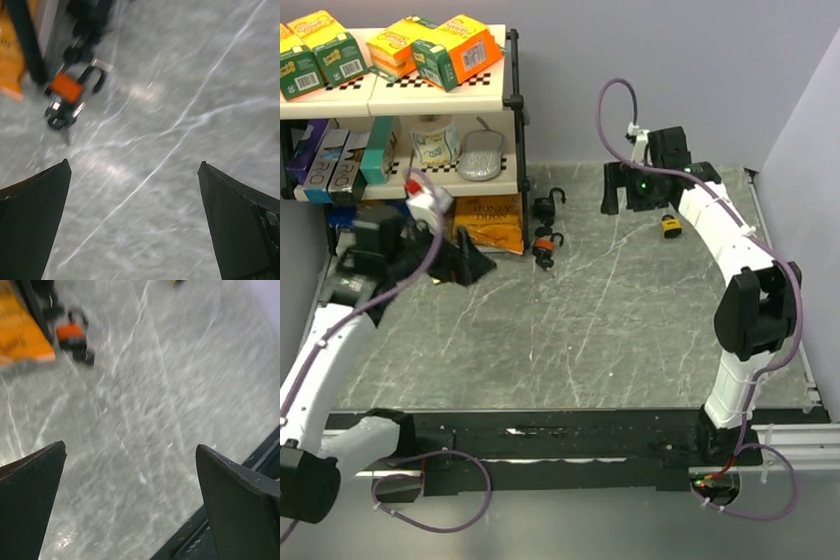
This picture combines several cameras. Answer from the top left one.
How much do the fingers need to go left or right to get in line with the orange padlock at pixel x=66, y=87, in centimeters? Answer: 10.8 centimeters left
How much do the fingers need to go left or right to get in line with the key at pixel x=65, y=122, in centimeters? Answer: 11.5 centimeters left
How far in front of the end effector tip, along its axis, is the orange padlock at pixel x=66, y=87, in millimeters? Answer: 190 millimeters
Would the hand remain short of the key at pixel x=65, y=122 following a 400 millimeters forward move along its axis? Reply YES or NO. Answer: NO
